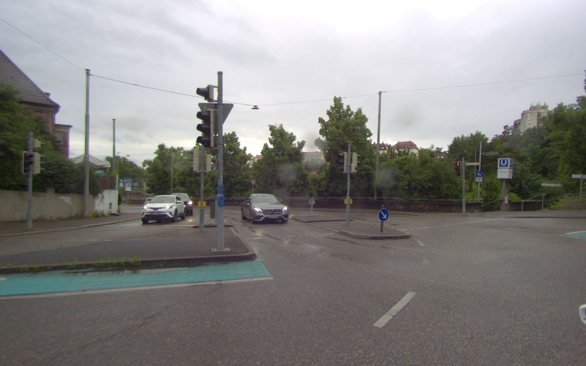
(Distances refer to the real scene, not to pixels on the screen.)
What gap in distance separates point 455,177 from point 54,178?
83.4ft

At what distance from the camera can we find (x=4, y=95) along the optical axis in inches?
583

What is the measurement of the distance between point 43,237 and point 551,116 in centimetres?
3388

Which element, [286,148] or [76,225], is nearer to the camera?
[76,225]

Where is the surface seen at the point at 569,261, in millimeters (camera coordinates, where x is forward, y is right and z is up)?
(6470, 5666, -1540)

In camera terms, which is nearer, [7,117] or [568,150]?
[7,117]

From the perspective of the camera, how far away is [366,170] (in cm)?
2703

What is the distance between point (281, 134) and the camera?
37.9 meters

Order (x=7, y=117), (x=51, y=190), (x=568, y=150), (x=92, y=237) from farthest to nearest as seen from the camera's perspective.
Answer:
(x=568, y=150) > (x=51, y=190) > (x=7, y=117) > (x=92, y=237)

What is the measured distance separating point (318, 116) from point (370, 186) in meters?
8.25

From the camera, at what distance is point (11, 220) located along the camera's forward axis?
15046mm

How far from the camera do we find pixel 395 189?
24.7m

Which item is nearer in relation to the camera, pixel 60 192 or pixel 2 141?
pixel 2 141

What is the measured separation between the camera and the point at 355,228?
1068 centimetres

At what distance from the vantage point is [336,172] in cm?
3114

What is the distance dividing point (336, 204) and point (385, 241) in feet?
63.3

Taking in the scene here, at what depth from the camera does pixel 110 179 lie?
23.8m

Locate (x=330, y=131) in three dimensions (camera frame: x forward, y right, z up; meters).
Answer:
(27.45, 3.27, 4.32)

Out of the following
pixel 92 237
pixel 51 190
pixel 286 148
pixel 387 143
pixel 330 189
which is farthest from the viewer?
pixel 387 143

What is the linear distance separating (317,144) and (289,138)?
8144 mm

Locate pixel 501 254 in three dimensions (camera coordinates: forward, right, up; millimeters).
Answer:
(7013, 4644, -1527)

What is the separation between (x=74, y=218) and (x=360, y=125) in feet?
74.4

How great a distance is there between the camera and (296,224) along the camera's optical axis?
13517mm
